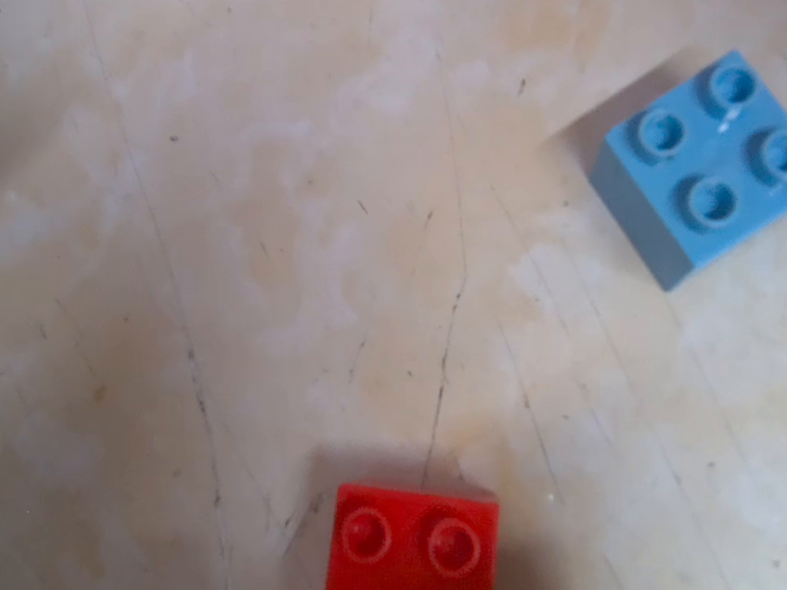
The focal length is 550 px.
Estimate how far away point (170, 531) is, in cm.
12.9
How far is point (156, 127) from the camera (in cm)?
14.7
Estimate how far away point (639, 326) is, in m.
0.123
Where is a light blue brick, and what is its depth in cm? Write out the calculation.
Position in the image: (712, 161)
Edge pixels: (659, 97), (751, 234)
Apparent size = √((751 − 659)² + (234 − 97)²) = 165 px
True size ≈ 3.1 cm
Distance = focal length × true size / apparent size = 550 × 3.1 / 165 = 10.3 cm
